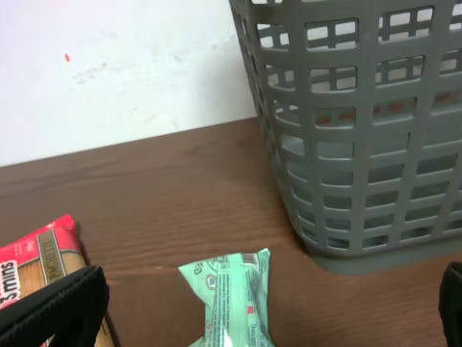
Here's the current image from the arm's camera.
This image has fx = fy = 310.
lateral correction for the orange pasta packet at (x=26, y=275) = Left.
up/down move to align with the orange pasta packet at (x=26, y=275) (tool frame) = 14.3 centimetres down.
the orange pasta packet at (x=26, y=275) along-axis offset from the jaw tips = 15.0 centimetres.
